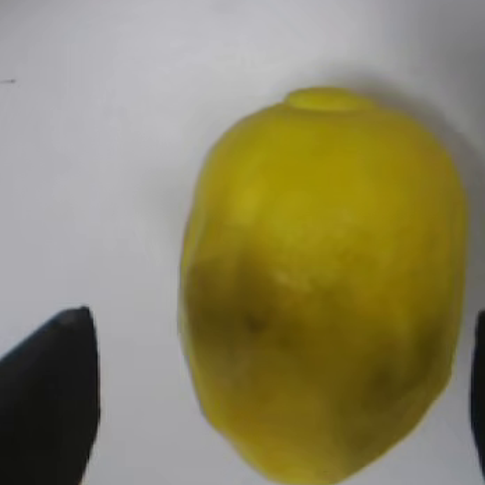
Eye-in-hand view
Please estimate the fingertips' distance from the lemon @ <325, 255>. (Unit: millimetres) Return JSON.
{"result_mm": 20}
